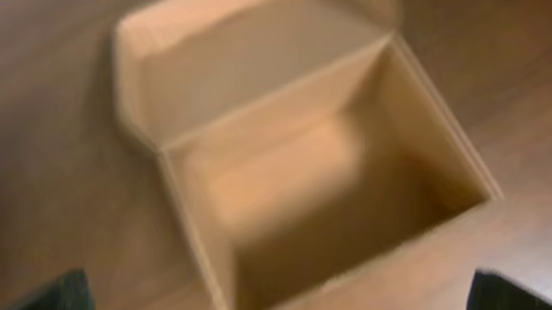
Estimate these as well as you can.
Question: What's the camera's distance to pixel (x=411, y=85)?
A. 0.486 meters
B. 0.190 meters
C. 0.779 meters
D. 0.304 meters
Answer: D

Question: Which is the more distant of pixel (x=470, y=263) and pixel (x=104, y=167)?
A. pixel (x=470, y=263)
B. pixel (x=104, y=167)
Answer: B

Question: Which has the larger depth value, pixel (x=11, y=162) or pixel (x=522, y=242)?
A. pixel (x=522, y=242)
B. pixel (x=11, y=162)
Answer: B

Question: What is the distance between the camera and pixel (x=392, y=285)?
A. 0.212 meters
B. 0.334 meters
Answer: B

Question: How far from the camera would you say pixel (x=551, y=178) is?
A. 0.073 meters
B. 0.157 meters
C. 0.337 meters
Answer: C

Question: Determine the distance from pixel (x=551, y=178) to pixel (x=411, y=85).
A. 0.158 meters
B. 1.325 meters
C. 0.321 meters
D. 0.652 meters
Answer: A

